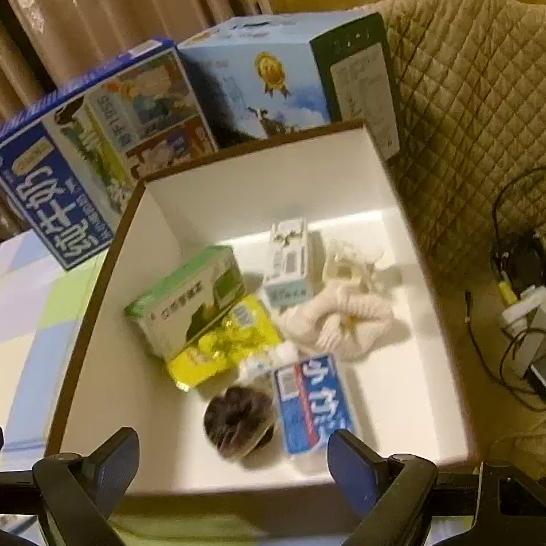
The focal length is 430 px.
### Slicing the image top to bottom at a point between the yellow pouch and the blue-and-white pack, would the yellow pouch be in the left or right half?
left

### Listing the blue-and-white pack and the yellow pouch by position from left to right, someone accidentally reversed the order. Which ended up first, the yellow pouch or the blue-and-white pack?
the blue-and-white pack

